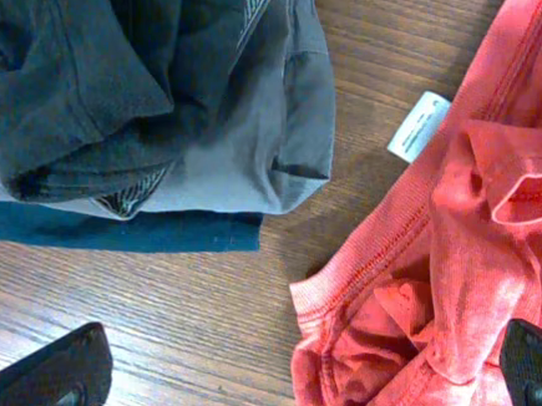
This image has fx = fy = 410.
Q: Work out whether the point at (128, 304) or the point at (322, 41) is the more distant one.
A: The point at (128, 304).
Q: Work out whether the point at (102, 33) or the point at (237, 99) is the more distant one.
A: The point at (237, 99).
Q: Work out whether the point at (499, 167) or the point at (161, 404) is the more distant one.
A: The point at (161, 404).
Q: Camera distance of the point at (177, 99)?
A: About 13.0 centimetres.
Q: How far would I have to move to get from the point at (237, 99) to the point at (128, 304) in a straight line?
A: About 12.5 centimetres.
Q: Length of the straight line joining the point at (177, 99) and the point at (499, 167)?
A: About 11.3 centimetres.
